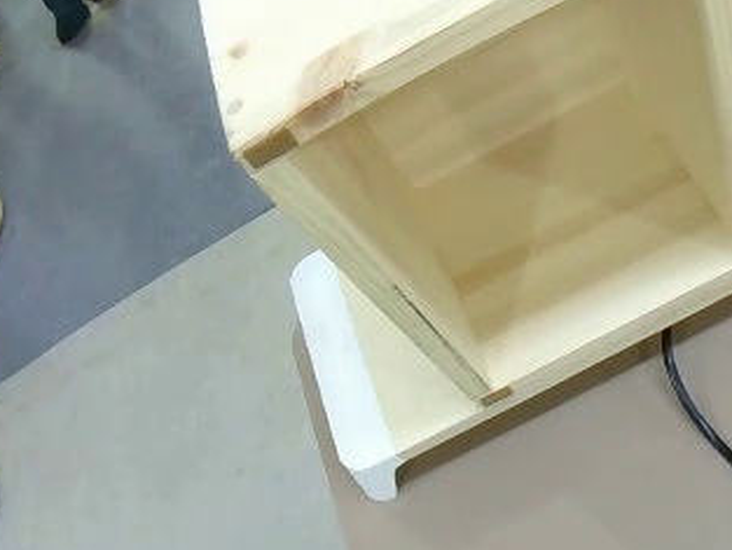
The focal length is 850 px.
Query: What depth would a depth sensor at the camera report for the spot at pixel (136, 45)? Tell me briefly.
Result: The depth is 2.699 m.
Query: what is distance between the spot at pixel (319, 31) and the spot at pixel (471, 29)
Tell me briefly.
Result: About 0.067 m, straight-line.
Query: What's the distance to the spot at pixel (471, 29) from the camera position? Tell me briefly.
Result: Maybe 0.320 m.
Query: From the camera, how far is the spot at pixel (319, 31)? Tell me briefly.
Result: Somewhere near 0.350 m.
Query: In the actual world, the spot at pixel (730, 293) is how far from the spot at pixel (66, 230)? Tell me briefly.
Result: Best guess: 2.154 m.
